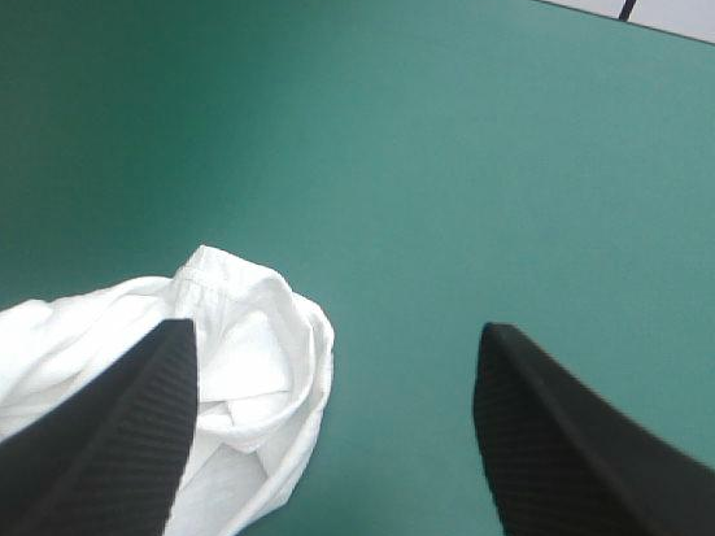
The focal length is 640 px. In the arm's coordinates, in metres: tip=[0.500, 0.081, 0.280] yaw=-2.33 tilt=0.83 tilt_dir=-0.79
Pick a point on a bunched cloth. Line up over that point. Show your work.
Bunched cloth: pixel (247, 358)
Going straight down, the gripper lands at: (316, 457)
Error right in the image ~ -0.034 m
Error up in the image ~ 0.041 m
Image right, in the arm's axes = (cos(yaw), sin(yaw)) = (cos(-2.33), sin(-2.33)) = (-0.688, -0.725)
Image up, in the arm's axes = (-sin(yaw), cos(yaw)) = (0.725, -0.688)
Move = error right * image right + error up * image up = -0.034 * (-0.688, -0.725) + 0.041 * (0.725, -0.688) = (0.053, -0.004) m
Target = tip + move = (0.500, 0.081) + (0.053, -0.004) = (0.553, 0.077) m
Distance to move = sqrt(0.053**2 + (-0.004)**2) = 0.053 m
Lined up before the move (within 0.02 m)? 0.053 >= 0.02, so no
